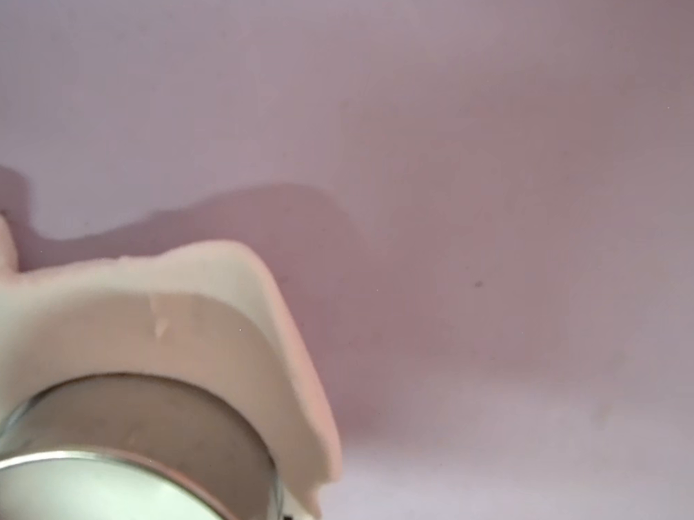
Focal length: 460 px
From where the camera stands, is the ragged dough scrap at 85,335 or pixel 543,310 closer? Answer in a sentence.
In this photo, of the ragged dough scrap at 85,335 and pixel 543,310, the one closer to the camera is the ragged dough scrap at 85,335.
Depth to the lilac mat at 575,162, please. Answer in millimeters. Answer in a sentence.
Measured from the camera, the lilac mat at 575,162 is 104 mm away.
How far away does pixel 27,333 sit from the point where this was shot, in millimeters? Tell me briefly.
Pixel 27,333 is at a depth of 84 mm.
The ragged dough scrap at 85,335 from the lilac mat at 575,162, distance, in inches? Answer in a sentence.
Measured point to point, the ragged dough scrap at 85,335 and the lilac mat at 575,162 are 4.1 in apart.
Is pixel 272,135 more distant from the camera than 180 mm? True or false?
false
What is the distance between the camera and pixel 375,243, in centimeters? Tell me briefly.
The camera sees pixel 375,243 at a depth of 10.0 cm.
